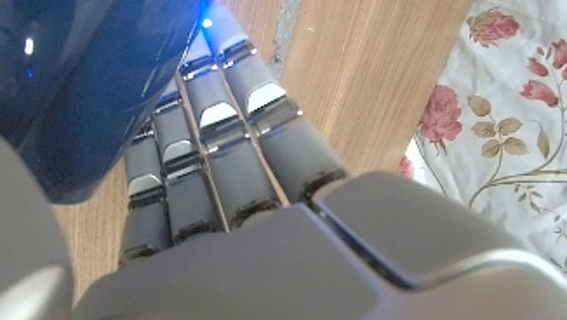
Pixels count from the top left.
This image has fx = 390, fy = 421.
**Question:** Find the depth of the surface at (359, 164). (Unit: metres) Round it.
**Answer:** 0.48 meters.

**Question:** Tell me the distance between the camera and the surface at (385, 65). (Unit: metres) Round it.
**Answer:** 0.42 meters.

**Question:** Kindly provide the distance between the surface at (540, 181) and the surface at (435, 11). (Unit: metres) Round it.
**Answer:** 0.18 meters.

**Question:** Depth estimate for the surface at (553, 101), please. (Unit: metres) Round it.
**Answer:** 0.43 meters.

